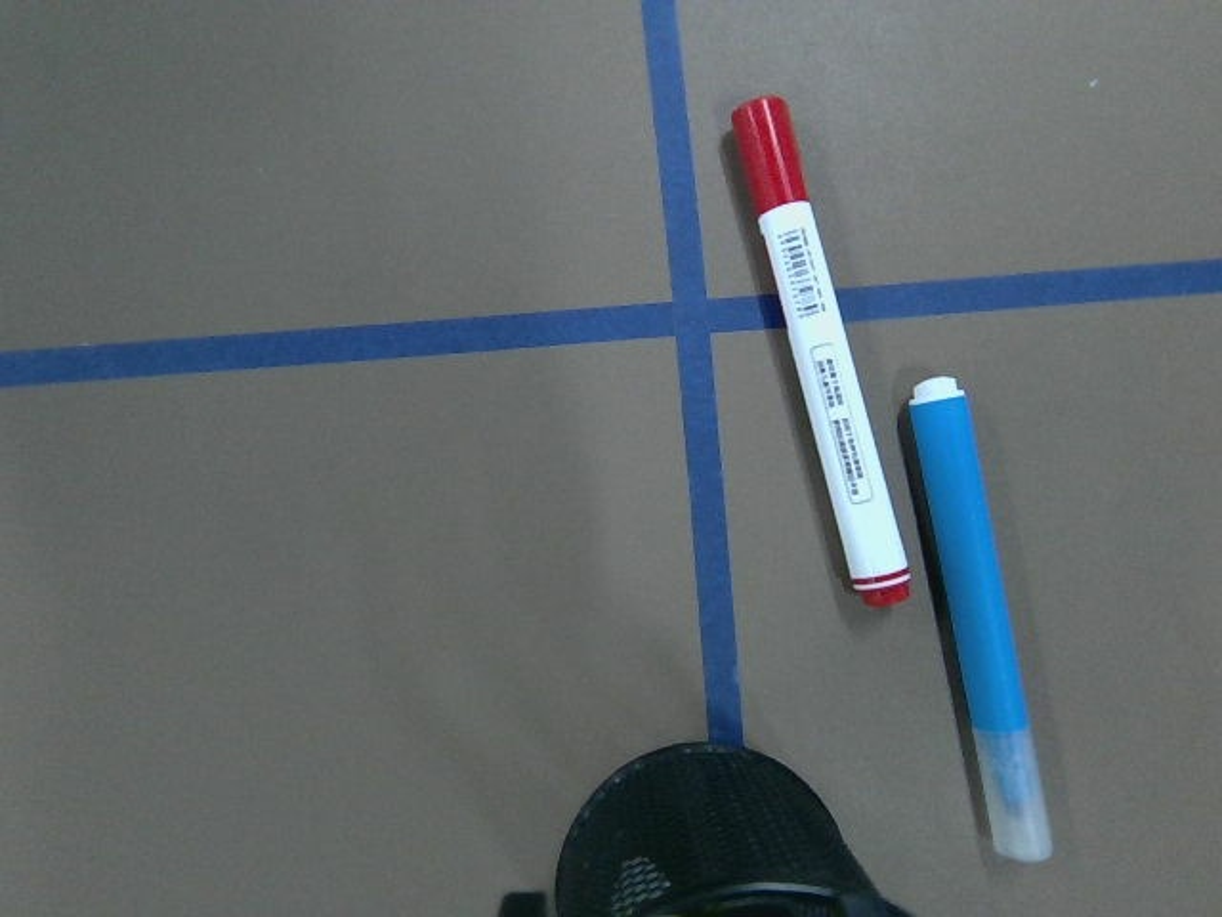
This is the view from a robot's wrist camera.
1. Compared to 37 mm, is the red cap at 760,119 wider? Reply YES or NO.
NO
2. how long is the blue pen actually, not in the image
roughly 133 mm
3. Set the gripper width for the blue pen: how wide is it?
roughly 14 mm
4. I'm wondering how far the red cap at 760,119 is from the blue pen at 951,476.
roughly 111 mm
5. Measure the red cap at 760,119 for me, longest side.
roughly 30 mm
